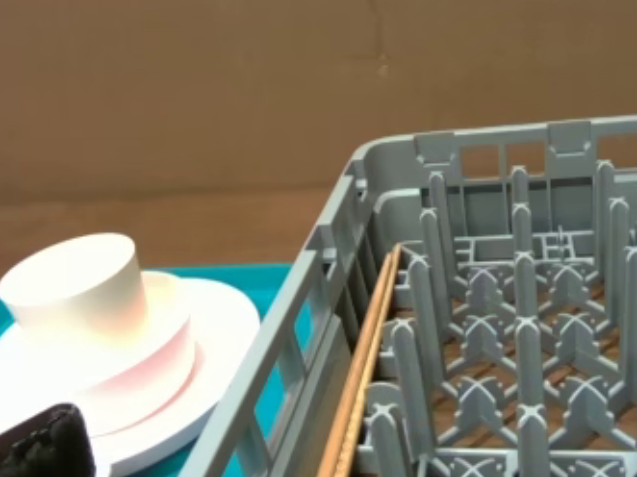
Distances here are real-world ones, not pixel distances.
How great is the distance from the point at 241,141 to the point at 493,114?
26.3cm

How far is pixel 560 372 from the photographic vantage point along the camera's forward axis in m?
0.35

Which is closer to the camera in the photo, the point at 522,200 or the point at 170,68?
the point at 522,200

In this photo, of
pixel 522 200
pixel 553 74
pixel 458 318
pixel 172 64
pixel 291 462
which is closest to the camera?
pixel 291 462

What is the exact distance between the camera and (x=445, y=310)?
0.39 m

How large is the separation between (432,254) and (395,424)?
199 mm

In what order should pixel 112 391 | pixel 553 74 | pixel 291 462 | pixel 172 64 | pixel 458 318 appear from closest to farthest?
1. pixel 291 462
2. pixel 112 391
3. pixel 458 318
4. pixel 553 74
5. pixel 172 64

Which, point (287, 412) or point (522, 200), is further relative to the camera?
point (522, 200)

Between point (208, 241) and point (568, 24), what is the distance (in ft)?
1.25

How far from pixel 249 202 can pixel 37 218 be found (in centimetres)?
26.2

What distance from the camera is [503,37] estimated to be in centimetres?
53.6

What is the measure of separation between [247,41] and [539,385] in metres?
0.43

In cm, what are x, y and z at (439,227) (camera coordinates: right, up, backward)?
(8.3, 0.7, -42.1)

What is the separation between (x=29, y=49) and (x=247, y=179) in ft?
0.88

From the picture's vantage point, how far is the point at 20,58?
0.70 metres

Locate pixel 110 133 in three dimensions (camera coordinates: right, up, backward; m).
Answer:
(-0.228, 0.117, -0.713)

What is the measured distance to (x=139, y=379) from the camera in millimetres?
359

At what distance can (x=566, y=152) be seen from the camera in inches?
16.59

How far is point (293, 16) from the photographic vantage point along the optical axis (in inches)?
22.93

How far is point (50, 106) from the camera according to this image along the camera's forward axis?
0.72 m

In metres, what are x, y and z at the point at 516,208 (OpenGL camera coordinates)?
(0.142, 0.021, -0.434)

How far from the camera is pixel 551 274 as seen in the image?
0.40 m

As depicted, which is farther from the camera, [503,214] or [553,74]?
[553,74]
